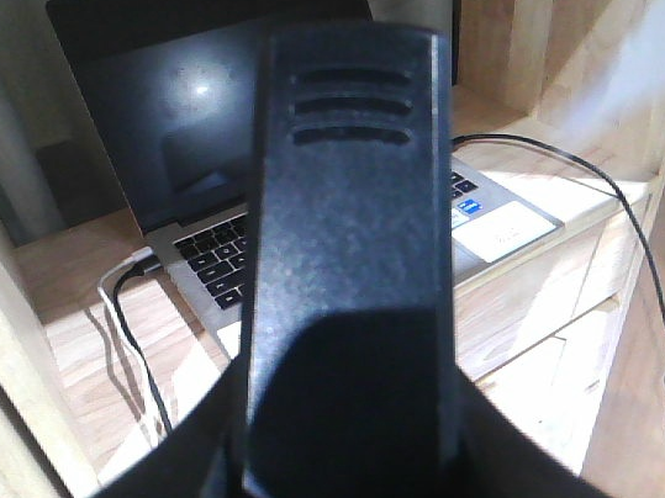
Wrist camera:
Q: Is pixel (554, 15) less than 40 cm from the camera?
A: No
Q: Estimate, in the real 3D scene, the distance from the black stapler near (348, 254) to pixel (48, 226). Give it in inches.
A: Around 26.7 in
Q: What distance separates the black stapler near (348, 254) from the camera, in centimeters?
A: Around 8.7 cm
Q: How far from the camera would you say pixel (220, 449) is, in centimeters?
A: Around 8.1 cm
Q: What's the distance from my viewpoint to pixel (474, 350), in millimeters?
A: Around 581 mm
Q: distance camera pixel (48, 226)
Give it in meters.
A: Around 0.684 m
